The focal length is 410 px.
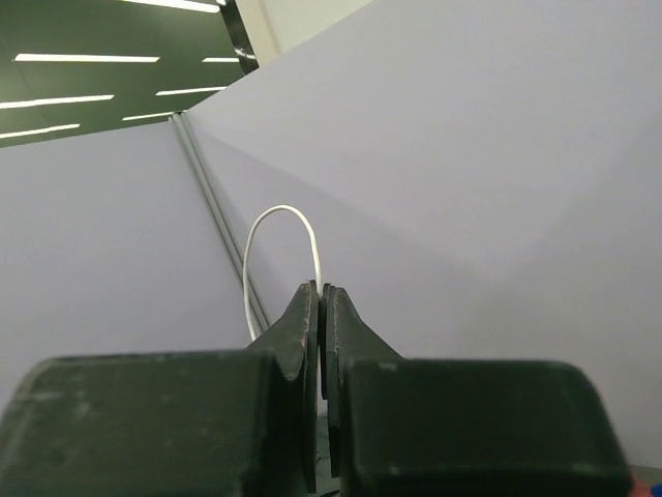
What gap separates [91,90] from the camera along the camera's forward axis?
245.5cm

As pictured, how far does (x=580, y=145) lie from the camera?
592 millimetres

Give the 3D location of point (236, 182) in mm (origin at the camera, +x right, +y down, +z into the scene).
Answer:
(-234, -159, 986)

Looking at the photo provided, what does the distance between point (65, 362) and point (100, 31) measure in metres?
3.136

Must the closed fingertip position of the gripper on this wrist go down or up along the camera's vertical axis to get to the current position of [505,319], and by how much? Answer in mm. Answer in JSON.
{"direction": "down", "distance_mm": 117}

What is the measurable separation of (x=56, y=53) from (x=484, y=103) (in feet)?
8.686

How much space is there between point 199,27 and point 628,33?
3100 millimetres

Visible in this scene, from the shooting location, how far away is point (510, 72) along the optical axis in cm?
60.0

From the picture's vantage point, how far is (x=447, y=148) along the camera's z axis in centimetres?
69.4

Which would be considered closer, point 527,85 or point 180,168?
point 527,85

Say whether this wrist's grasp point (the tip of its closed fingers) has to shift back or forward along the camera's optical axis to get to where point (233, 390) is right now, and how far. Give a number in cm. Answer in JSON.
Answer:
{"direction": "back", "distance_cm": 11.7}

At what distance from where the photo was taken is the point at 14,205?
714 mm

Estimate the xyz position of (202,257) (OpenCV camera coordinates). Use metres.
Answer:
(-0.323, 0.023, 1.004)

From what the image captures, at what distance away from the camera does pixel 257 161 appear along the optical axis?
924 mm

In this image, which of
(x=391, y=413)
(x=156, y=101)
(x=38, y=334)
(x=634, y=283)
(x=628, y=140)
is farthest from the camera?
(x=156, y=101)

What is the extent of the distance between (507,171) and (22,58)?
2.681m

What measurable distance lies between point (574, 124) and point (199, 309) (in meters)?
0.846

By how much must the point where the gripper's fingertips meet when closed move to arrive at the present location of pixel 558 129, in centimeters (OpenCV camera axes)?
(33.9, -19.4, 45.0)

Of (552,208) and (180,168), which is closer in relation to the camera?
(552,208)

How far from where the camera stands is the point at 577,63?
0.556 meters

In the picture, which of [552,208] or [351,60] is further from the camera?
[351,60]

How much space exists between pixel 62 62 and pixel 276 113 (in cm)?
224.5

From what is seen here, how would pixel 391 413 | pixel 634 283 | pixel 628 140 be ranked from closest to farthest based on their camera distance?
1. pixel 391 413
2. pixel 628 140
3. pixel 634 283

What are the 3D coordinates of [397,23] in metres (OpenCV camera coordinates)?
(0.106, -0.364, 0.652)

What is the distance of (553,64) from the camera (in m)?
0.569

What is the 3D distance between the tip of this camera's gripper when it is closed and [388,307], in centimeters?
76.0

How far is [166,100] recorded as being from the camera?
2810 millimetres
